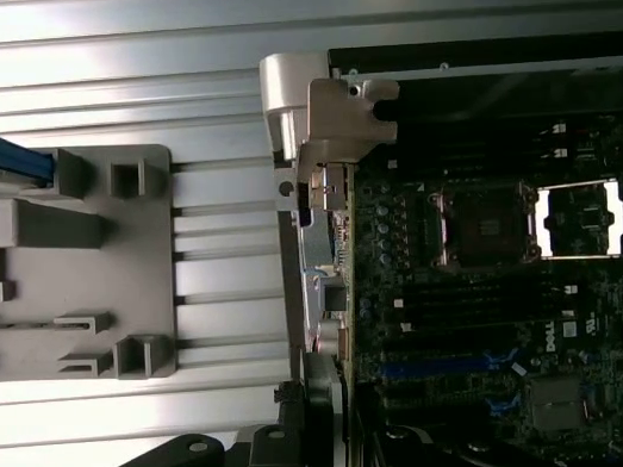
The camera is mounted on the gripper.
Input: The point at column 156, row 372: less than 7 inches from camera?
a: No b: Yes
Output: a: No
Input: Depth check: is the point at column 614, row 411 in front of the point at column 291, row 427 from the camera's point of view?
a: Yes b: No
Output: b: No
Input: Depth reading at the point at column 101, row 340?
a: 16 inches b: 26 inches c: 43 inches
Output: a: 16 inches
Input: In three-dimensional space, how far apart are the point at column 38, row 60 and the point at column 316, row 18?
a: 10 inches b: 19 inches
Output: a: 10 inches
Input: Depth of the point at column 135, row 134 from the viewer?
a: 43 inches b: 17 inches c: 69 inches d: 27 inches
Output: b: 17 inches
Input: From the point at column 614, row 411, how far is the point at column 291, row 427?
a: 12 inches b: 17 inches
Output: b: 17 inches
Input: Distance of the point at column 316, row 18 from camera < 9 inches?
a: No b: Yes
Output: a: No
